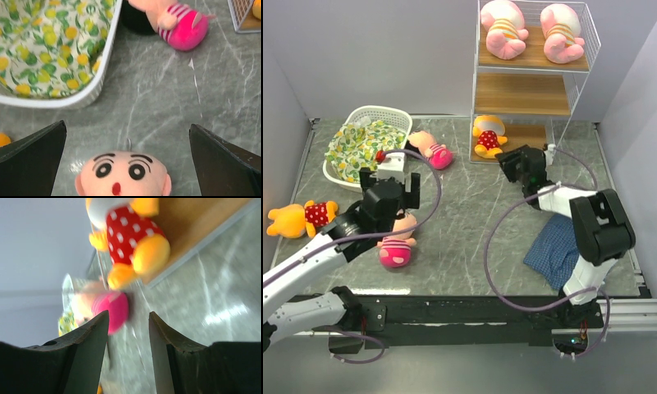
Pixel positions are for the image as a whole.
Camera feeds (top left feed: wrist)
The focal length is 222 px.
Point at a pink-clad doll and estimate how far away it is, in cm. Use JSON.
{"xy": [122, 182], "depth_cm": 27.3}
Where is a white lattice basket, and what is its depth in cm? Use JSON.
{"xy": [103, 72], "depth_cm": 34.2}
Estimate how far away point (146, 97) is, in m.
0.415
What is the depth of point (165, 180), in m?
0.300
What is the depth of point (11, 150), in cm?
9.4
